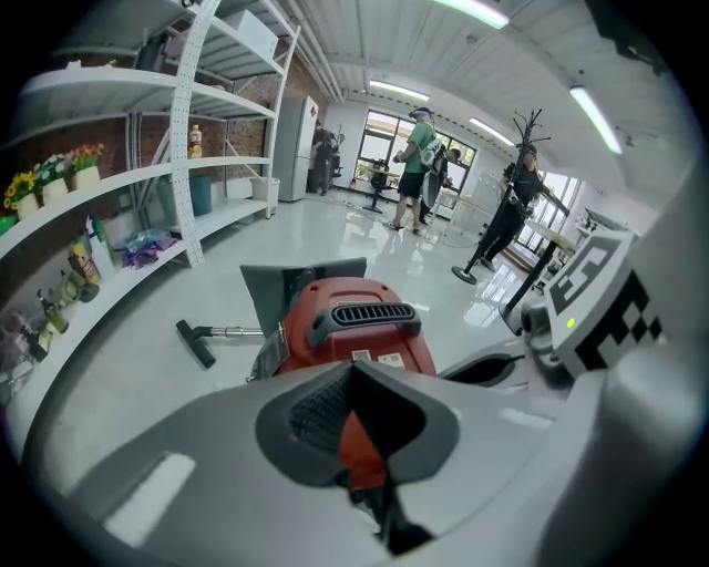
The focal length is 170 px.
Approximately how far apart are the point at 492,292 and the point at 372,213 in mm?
2105

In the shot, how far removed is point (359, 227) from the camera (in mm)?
1860

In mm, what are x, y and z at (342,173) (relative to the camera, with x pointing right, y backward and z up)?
(-308, -4198, 3202)

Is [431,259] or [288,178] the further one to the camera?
[288,178]

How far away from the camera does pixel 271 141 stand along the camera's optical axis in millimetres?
1080

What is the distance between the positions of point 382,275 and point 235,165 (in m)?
2.08

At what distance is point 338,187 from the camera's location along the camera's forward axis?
4437 mm

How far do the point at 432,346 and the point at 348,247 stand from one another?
97.4 centimetres

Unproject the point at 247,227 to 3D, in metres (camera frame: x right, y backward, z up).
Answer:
(-0.933, -1.291, 0.522)

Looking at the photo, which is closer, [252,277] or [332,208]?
[252,277]

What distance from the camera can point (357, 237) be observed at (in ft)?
5.20

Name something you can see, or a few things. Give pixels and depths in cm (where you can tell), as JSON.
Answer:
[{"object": "coat stand", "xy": [512, 187]}, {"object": "vacuum", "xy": [352, 333], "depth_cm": 18.3}]

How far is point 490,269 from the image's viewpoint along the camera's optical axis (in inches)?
75.25

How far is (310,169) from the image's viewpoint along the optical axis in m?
3.20

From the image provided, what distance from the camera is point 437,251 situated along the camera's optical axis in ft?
6.08

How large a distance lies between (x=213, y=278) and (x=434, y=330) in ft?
3.91

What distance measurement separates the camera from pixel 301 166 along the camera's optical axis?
198.7 centimetres

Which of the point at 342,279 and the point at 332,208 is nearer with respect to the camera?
the point at 342,279
